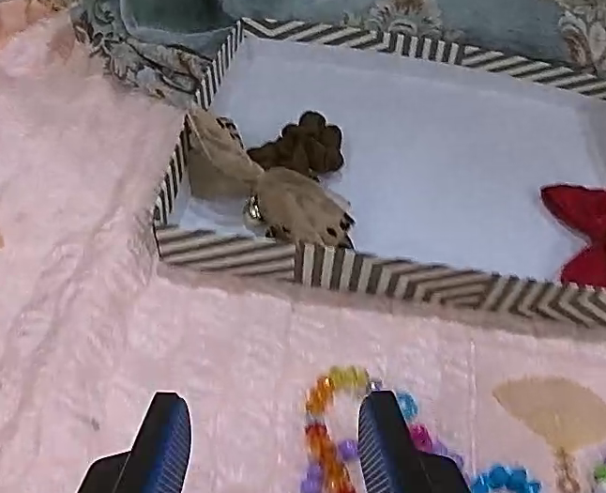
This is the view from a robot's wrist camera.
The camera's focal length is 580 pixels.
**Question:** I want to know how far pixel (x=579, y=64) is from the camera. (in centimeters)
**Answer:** 43.6 cm

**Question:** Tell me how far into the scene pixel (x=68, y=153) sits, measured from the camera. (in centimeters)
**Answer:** 38.0 cm

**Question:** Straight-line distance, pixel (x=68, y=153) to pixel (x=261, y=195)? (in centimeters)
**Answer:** 15.9 cm

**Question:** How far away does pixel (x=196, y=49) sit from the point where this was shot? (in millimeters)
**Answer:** 450 mm

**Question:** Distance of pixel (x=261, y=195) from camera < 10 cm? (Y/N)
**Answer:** N

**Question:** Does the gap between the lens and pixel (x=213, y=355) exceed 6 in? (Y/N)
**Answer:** Y

